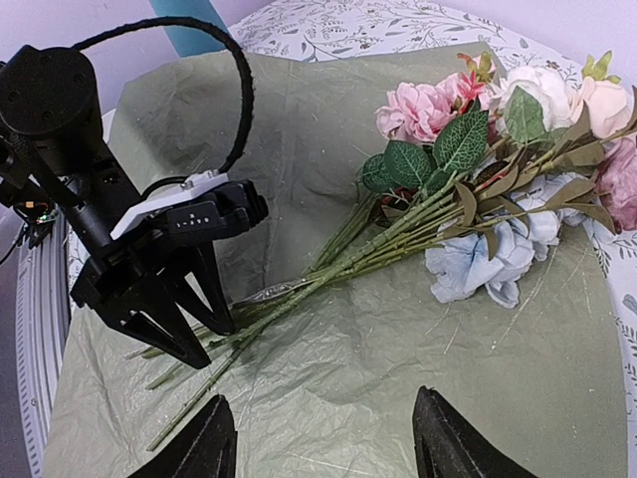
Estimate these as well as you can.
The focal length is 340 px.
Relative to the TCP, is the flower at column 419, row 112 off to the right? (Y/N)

Y

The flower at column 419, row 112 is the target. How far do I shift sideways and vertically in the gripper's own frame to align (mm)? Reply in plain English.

The sideways and vertical offset from the gripper's axis to the flower at column 419, row 112 is 77 mm right and 72 mm up.

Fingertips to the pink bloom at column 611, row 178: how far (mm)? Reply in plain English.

Measured from the fingertips, the pink bloom at column 611, row 178 is 207 mm away.

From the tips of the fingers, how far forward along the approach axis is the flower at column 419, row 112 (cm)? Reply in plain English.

Along the tool axis, the flower at column 419, row 112 sits beyond the tool tip by 20.0 cm.

